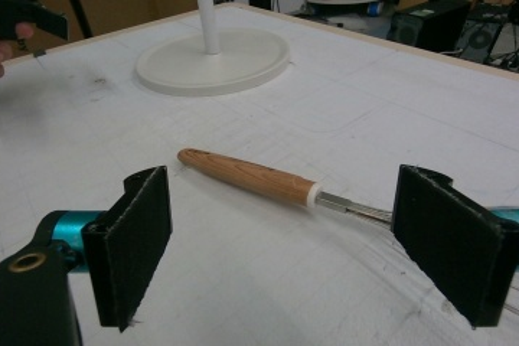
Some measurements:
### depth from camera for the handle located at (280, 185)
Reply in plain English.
The estimated depth of the handle located at (280, 185) from the camera is 20.9 cm.

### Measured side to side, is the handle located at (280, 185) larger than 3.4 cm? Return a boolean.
False

